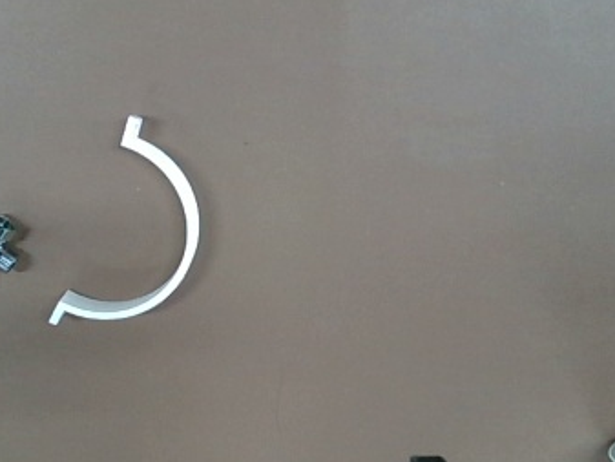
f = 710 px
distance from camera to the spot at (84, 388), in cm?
63.0
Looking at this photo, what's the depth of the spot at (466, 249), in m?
0.618
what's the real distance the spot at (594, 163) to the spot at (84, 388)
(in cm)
48.2
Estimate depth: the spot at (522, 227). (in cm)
61.5
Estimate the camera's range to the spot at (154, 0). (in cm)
56.0
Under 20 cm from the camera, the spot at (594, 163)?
nope
